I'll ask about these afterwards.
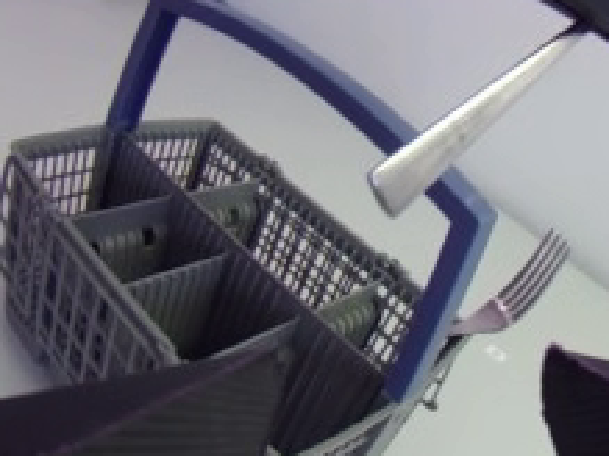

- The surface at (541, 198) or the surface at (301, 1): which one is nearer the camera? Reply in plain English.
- It looks like the surface at (541, 198) is nearer.
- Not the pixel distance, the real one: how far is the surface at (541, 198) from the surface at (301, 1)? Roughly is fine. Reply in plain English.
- I get 487 millimetres.
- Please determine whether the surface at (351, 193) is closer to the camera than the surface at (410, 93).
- yes
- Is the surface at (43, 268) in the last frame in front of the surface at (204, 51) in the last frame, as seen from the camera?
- yes
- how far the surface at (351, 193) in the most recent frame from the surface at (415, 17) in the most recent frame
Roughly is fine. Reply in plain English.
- Around 311 millimetres, point to point.
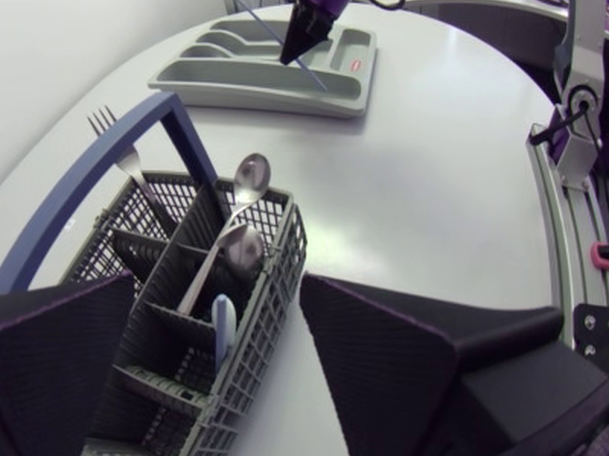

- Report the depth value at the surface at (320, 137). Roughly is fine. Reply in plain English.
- 467 millimetres.
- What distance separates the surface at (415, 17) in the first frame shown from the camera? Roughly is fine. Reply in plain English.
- The surface at (415, 17) in the first frame shown sits about 823 millimetres away.
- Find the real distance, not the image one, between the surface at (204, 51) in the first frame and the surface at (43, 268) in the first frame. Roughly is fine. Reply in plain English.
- I get 629 millimetres.
